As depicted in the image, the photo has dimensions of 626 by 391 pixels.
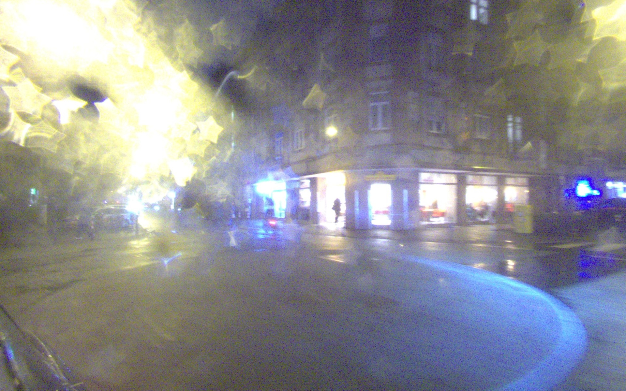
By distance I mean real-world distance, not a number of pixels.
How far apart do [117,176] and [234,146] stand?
5312 cm

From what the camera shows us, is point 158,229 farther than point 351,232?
Yes

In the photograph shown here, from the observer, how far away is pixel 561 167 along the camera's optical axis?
20.3 m

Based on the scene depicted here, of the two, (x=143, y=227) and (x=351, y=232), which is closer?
(x=351, y=232)

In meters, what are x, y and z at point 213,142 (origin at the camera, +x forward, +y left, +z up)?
(45.89, 13.41, 7.15)

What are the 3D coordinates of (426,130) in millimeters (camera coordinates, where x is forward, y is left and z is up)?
(17338, -6292, 3289)

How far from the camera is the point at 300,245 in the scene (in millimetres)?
11611

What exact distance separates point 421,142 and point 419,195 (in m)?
2.65

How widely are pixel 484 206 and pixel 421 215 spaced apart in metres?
6.16

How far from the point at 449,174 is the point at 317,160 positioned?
310 inches

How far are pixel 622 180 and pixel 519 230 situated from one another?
24.0 m

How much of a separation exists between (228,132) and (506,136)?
2878 cm

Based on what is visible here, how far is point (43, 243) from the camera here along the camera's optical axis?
13.5m

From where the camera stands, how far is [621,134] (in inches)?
1150

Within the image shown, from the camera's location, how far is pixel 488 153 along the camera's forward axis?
19849 mm

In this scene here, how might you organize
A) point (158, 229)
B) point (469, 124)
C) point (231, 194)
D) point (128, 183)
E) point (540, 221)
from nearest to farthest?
1. point (540, 221)
2. point (469, 124)
3. point (128, 183)
4. point (158, 229)
5. point (231, 194)

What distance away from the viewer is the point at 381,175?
16585 mm

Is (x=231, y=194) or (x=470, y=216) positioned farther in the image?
(x=231, y=194)

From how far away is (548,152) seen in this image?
78.1 feet

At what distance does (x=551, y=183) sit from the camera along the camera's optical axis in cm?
2309

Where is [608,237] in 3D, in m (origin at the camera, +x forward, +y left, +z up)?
(13.31, -12.29, -1.72)

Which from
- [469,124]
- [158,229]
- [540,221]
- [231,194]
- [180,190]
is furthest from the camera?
[180,190]

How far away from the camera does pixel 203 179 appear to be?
51.7 metres
